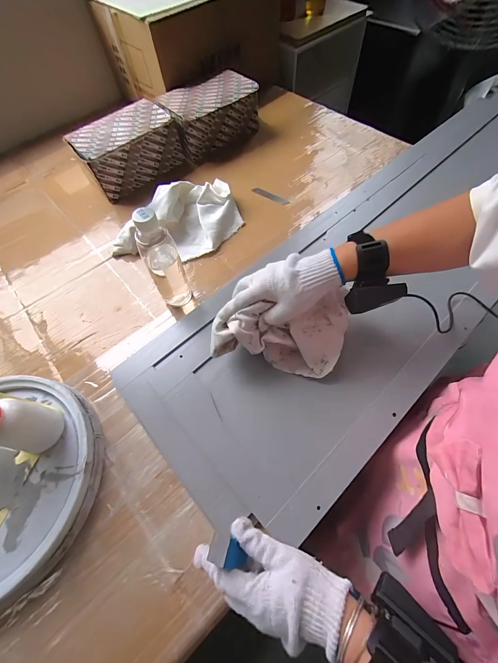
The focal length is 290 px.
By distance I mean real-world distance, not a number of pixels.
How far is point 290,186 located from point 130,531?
76.2 centimetres

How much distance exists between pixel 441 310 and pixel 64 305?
70.8cm

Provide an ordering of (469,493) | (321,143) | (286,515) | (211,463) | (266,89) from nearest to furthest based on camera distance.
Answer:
(469,493) < (286,515) < (211,463) < (321,143) < (266,89)

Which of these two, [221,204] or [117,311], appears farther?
[221,204]

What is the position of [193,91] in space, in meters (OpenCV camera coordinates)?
(-0.149, -0.647, 0.768)

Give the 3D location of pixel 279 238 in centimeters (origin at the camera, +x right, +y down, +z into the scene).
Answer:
(6.8, -20.8, 63.4)

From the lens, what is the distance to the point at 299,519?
0.342m

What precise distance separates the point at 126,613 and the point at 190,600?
0.079m

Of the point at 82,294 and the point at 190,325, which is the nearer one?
the point at 190,325

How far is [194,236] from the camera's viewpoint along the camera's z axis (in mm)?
645

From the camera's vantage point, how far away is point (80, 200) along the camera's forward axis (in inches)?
29.65

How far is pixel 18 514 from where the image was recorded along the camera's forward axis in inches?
14.95

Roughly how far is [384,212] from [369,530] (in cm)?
57.2

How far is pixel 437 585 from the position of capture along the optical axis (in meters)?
0.290

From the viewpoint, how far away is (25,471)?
1.330 ft

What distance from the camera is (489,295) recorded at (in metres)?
0.475

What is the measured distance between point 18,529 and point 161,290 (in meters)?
0.397

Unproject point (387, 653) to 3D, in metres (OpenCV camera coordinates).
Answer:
(0.113, 0.262, 0.232)

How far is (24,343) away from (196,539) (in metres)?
0.459

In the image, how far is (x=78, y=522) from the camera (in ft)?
1.238

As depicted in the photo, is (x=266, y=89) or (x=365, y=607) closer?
(x=365, y=607)

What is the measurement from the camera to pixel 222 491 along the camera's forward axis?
0.366m

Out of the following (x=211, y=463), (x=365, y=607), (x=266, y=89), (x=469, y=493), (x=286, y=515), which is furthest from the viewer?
(x=266, y=89)
